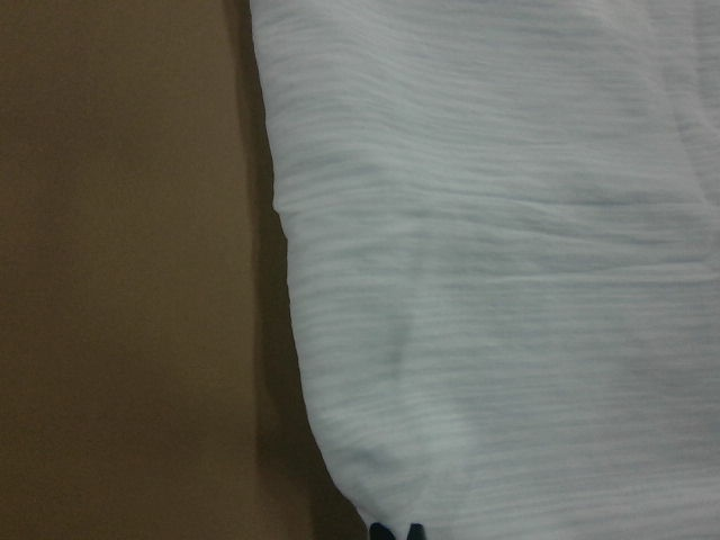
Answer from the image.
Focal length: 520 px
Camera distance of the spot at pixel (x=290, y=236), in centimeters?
Looks like 16.9 cm.
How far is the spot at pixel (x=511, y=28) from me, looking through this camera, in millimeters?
Somewhere near 220 mm.
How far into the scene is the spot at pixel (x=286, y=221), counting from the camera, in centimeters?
Approximately 17.0 cm.
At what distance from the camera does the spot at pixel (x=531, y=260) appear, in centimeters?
19.3 cm.
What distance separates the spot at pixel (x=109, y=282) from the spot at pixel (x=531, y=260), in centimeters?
About 14.6 cm.
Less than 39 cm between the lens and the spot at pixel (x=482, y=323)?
Yes
